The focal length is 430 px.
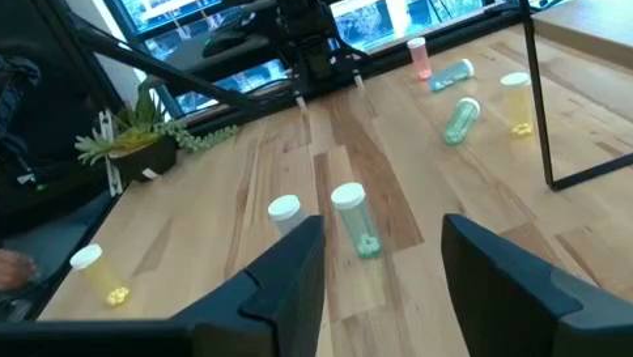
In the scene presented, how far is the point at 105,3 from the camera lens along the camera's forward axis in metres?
3.318

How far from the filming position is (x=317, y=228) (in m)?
0.097

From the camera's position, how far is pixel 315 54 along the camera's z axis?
2.340 ft

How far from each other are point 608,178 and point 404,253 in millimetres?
176

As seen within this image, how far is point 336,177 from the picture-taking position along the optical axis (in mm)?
487

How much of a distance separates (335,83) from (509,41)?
0.958ft

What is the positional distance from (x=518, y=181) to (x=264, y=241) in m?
0.248

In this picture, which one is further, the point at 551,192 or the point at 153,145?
the point at 153,145

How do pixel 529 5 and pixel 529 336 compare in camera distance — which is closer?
pixel 529 336

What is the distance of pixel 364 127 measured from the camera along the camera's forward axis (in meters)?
0.569

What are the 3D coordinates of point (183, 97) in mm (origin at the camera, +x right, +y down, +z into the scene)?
(-252, -156, 827)

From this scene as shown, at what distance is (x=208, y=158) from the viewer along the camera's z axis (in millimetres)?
677

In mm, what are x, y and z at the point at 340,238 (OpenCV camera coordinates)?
(23, 54, 390)

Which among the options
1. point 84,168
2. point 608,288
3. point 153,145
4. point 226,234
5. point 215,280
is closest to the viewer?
point 608,288

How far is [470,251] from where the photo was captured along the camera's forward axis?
0.278 ft

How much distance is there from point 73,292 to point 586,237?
1.645 ft

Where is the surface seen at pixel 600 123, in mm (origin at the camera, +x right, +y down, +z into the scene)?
(276, -53, 386)

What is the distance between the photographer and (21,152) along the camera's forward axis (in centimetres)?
78.6

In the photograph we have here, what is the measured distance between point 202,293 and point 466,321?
1.138ft

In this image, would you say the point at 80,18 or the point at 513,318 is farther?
the point at 80,18

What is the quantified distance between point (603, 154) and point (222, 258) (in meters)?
0.367

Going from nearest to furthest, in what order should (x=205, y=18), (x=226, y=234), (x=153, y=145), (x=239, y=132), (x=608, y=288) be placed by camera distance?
1. (x=608, y=288)
2. (x=226, y=234)
3. (x=153, y=145)
4. (x=239, y=132)
5. (x=205, y=18)

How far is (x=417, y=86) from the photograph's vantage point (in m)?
0.621
